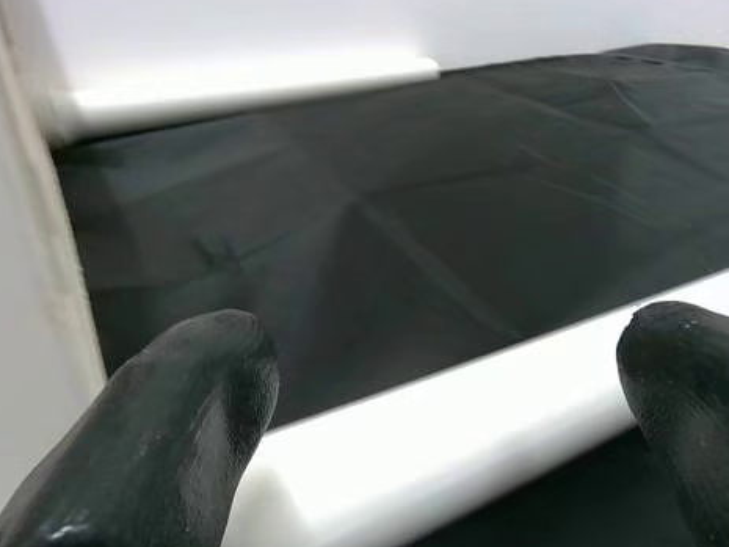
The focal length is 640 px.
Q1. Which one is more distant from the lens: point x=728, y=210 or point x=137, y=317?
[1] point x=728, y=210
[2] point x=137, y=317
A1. 1

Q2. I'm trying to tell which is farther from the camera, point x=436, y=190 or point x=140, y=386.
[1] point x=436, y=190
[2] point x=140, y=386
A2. 1

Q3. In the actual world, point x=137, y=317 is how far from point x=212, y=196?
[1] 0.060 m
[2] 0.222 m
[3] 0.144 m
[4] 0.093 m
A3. 3

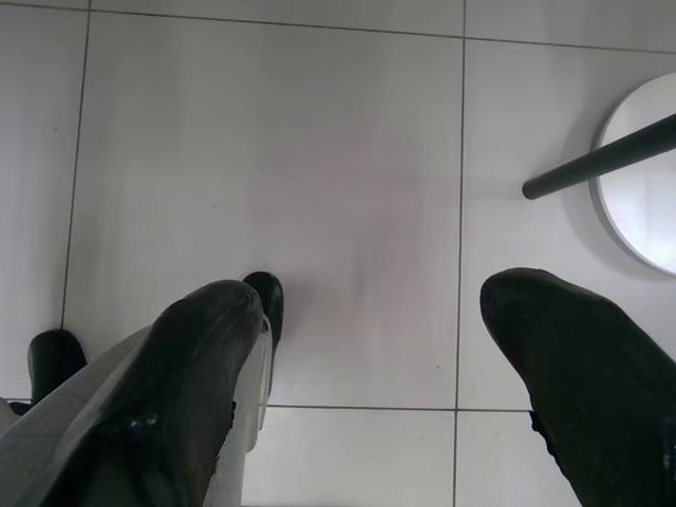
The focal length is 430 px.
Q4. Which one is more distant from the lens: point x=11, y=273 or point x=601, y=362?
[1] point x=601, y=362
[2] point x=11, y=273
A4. 2

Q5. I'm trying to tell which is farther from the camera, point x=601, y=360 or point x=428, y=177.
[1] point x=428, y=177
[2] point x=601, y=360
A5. 1

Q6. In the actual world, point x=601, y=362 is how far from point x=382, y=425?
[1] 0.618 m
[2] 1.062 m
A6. 1

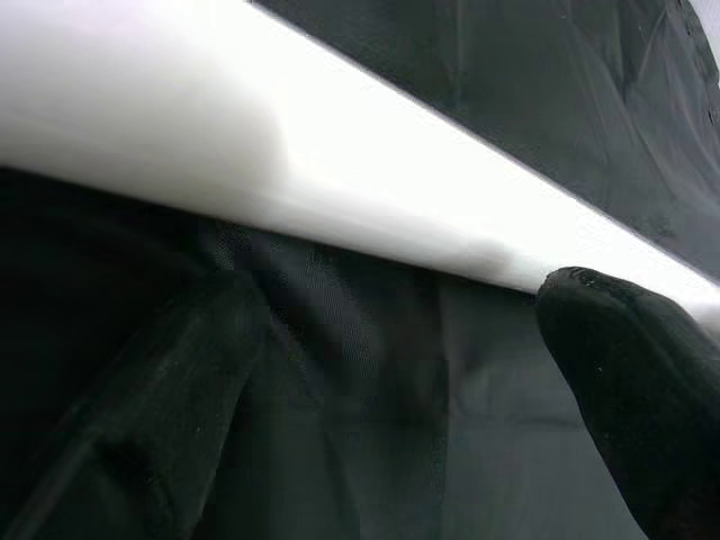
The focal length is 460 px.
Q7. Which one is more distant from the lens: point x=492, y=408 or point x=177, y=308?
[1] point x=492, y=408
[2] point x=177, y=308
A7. 1

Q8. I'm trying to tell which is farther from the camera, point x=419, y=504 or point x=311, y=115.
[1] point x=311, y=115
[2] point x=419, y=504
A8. 2

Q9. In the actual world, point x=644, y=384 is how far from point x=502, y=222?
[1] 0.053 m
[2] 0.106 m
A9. 1

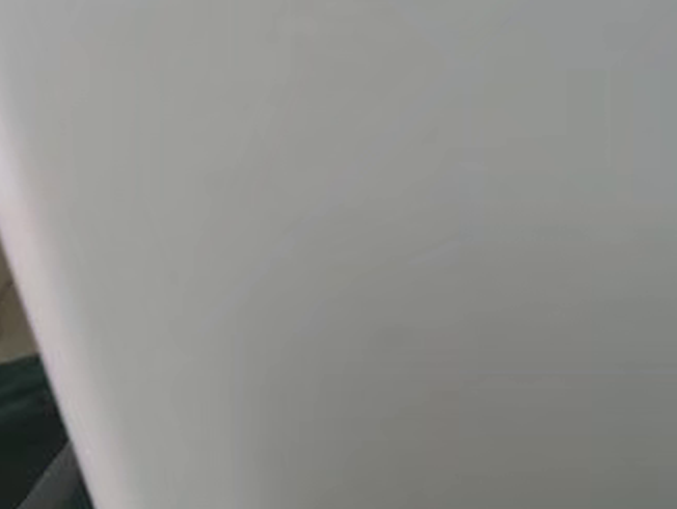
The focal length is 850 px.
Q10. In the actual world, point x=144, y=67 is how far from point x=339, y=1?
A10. 0.012 m.

